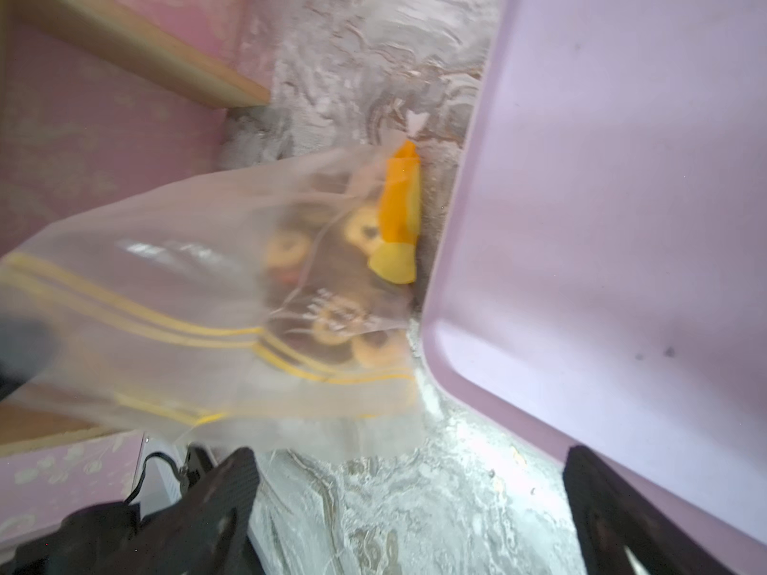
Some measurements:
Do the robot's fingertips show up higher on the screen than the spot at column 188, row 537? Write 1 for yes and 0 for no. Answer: 1.
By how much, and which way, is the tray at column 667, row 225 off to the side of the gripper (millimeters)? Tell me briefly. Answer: 110mm right, approximately.
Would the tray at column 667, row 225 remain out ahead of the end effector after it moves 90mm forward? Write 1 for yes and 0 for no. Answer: 0
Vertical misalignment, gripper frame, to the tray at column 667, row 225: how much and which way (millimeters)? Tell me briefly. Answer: The tray at column 667, row 225 is 47mm up.
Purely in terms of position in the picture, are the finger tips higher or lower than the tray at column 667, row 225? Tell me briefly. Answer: In the picture, the finger tips appear lower than the tray at column 667, row 225.
